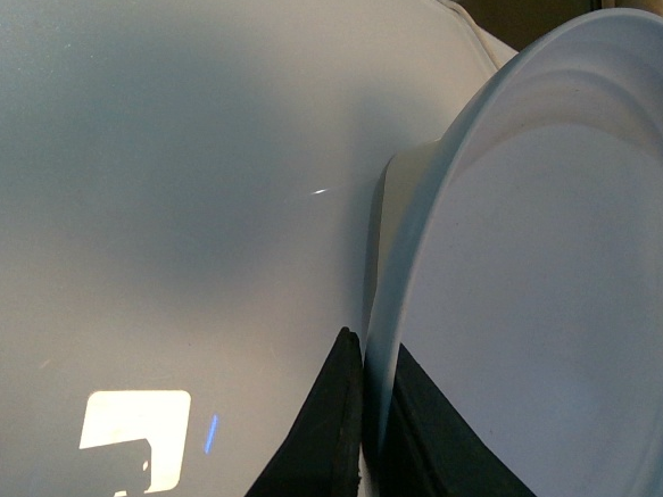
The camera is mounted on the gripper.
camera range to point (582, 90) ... 0.139m
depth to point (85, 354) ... 0.296m
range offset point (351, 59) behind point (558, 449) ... 0.305m
